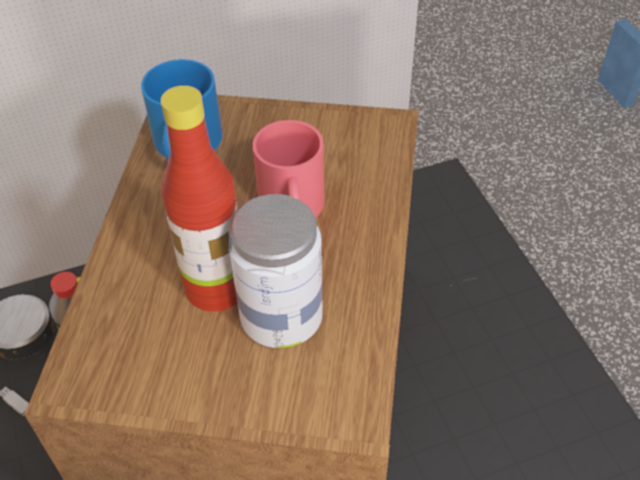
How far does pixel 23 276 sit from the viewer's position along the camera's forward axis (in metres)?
1.434

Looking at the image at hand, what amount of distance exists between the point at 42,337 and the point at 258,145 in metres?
0.456

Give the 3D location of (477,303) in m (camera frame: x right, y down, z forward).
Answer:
(0.215, 0.087, 1.120)

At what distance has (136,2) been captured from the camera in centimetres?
112.9

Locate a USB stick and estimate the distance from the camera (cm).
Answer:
(14, 400), 102.5 cm

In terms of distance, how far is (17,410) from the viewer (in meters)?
1.019

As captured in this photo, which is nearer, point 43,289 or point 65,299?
point 65,299

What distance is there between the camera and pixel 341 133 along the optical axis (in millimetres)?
921

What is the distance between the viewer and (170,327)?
0.756m

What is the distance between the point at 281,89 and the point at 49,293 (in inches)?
19.21

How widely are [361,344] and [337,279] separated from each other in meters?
0.077

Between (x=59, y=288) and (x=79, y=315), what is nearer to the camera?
(x=79, y=315)

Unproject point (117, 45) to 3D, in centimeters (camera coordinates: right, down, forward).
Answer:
(-28.8, -27.7, 116.8)

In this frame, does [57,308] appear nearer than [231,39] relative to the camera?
Yes

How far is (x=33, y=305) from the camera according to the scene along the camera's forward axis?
1.086 metres

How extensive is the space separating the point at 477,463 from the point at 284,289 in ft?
1.425

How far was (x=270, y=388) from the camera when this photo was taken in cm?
71.3

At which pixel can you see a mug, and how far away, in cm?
[290,151], 84.3 cm

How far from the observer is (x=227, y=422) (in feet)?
2.273
